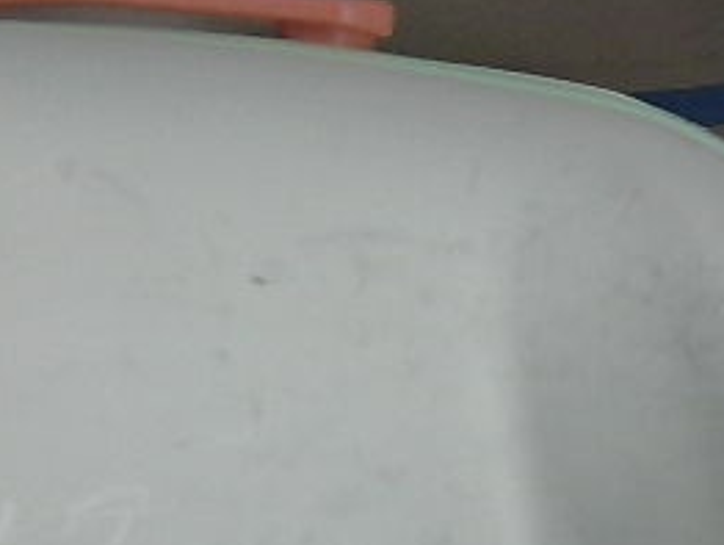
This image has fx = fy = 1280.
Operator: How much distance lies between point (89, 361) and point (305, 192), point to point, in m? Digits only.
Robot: 0.032
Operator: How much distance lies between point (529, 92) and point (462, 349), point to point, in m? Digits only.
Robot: 0.037
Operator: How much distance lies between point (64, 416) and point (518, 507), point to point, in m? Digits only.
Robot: 0.055
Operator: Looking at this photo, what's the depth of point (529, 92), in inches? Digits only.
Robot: 6.4
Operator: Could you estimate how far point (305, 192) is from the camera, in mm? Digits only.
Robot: 154
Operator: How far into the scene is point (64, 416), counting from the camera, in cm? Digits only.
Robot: 15.8
